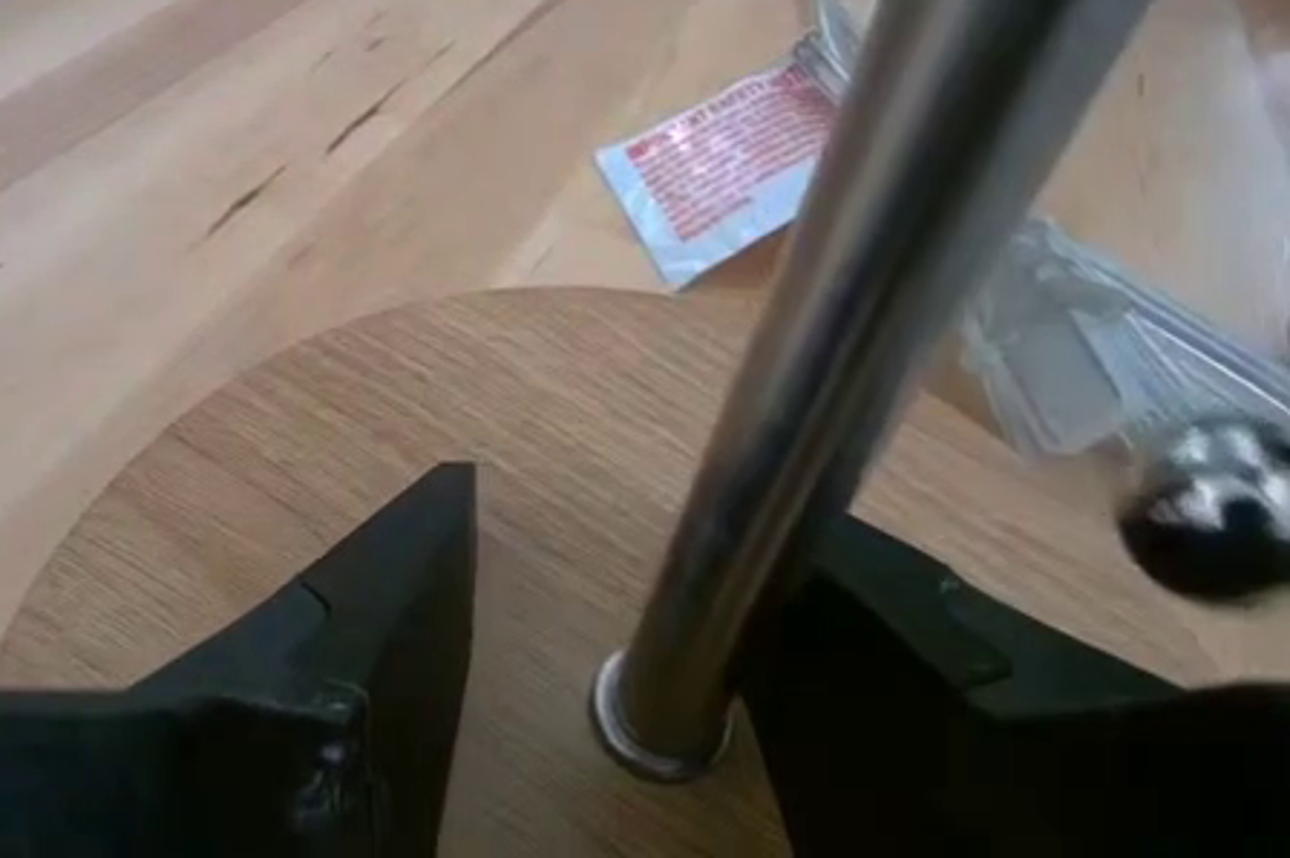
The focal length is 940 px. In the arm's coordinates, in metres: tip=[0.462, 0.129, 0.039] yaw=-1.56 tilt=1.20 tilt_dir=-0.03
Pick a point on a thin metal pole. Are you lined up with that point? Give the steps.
Thin metal pole: pixel (885, 254)
Going straight down, the gripper lands at: (586, 562)
Error right in the picture ≈ 0.005 m
Error up in the picture ≈ -0.026 m (measured parallel to the ground, though from here the point appears above the landing spot)
Picture right, in the arm's axes = (cos(yaw), sin(yaw)) = (cos(-1.56), sin(-1.56)) = (0.011, -1.000)
Picture up, in the arm's axes = (-sin(yaw), cos(yaw)) = (1.000, 0.011)
Move = error right × picture right + error up × picture up = 0.005 × (0.011, -1.000) + (-0.026) × (1.000, 0.011) = (-0.026, -0.005) m
Target = tip + move = (0.462, 0.129) + (-0.026, -0.005) = (0.436, 0.124) m
Length of the move = √((-0.026)² + (-0.005)²) = 0.026 m
Lined up (within 0.02 m)? 0.026 ≥ 0.02, so no
